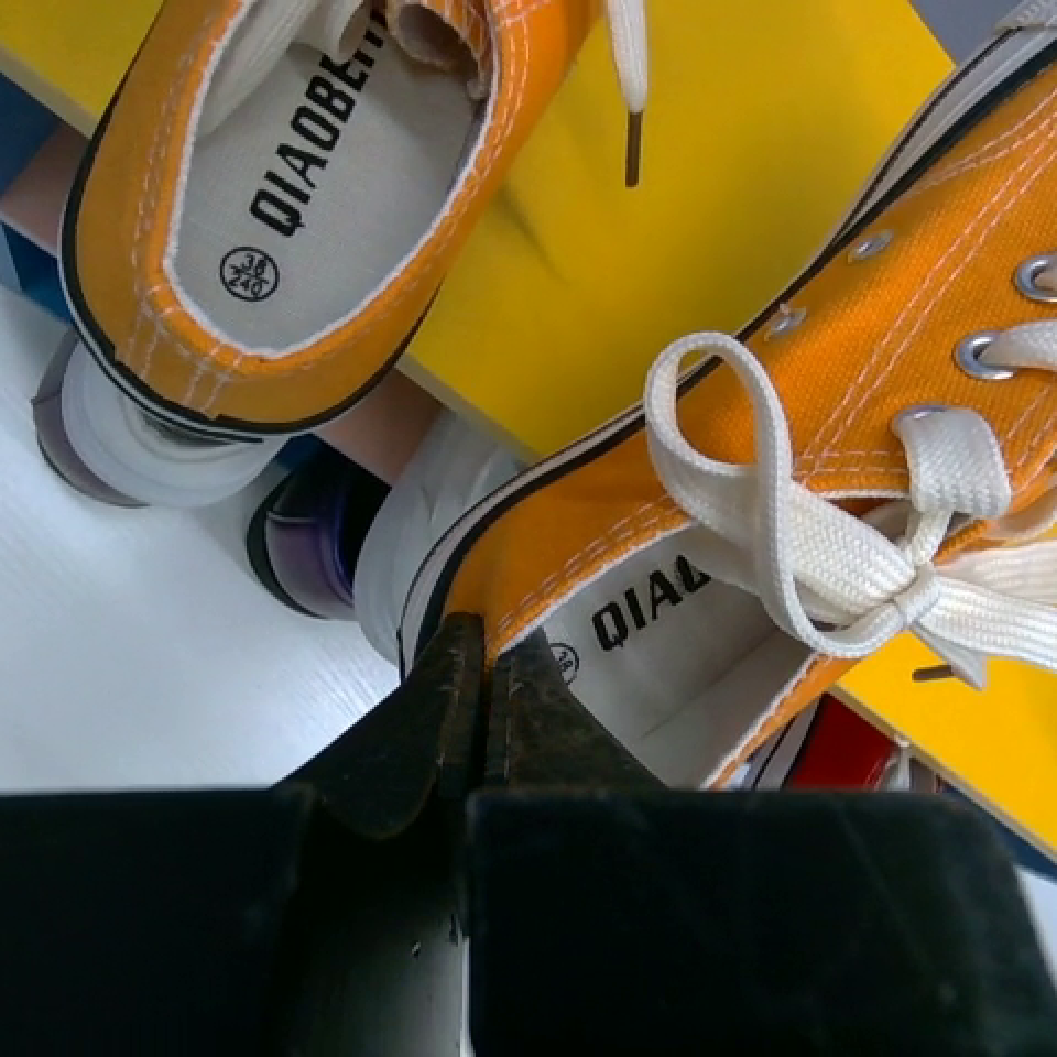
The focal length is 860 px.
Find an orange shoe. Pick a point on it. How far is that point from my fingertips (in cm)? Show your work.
Where the fingertips would meet: at (496, 635), depth ~ 14.9 cm
Orange shoe: at (296, 159), depth ~ 17.0 cm
Ahead = object depth - fingertip depth = 17.0 - 14.9 = 2.1 cm
Right of the fingertips ~ -4.1 cm
Down from the fingertips ~ -9.2 cm
Total distance = sqrt(ahead**2 + right**2 + down**2) = sqrt(2.1**2 + (-4.1)**2 + (-9.2)**2) = 10.3 cm
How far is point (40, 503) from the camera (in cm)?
40.5
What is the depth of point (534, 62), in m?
0.146
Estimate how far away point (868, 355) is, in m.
0.133
